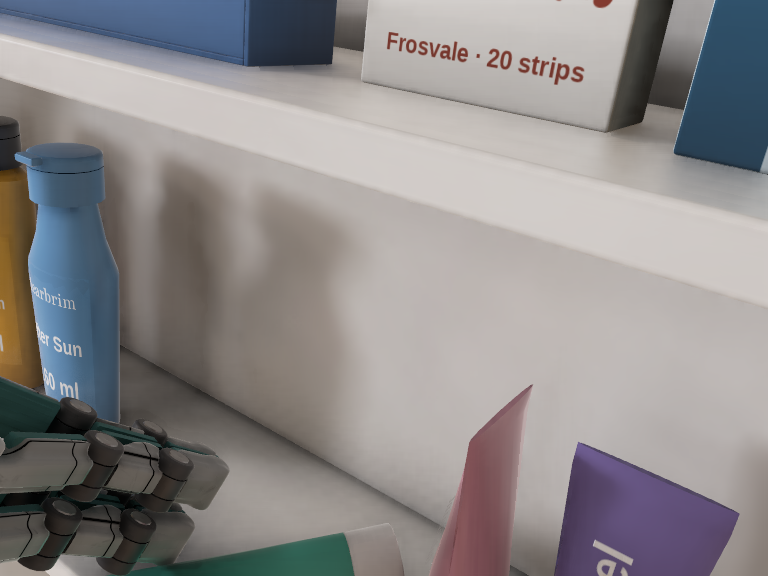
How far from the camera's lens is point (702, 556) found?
19.7 centimetres

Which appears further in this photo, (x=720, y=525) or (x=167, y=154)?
(x=167, y=154)

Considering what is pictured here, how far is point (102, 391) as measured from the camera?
363 millimetres

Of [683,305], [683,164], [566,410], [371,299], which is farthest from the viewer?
[371,299]

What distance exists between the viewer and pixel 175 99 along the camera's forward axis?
6.95 inches

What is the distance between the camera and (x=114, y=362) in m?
0.363

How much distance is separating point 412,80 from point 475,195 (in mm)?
72

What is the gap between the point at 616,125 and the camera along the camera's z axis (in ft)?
0.560

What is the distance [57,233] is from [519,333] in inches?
8.70

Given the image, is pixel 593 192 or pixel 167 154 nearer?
pixel 593 192

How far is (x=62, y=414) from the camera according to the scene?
10.18 inches

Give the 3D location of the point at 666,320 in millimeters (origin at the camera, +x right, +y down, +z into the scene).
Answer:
(102, 12, 251)

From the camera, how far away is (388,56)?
19.6 centimetres

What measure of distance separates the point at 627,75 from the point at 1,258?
33.9 centimetres

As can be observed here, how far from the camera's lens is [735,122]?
0.142 metres

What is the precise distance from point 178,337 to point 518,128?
0.317 metres

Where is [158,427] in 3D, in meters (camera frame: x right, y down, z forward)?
(-0.095, 0.059, 0.293)

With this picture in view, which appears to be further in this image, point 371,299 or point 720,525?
point 371,299

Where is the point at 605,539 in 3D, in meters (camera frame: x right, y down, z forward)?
(0.067, 0.076, 0.211)

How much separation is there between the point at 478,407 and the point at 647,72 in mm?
173

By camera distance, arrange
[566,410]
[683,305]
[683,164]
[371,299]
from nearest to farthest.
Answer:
1. [683,164]
2. [683,305]
3. [566,410]
4. [371,299]

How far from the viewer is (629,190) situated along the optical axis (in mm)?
118

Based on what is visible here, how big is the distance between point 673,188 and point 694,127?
3.4 cm
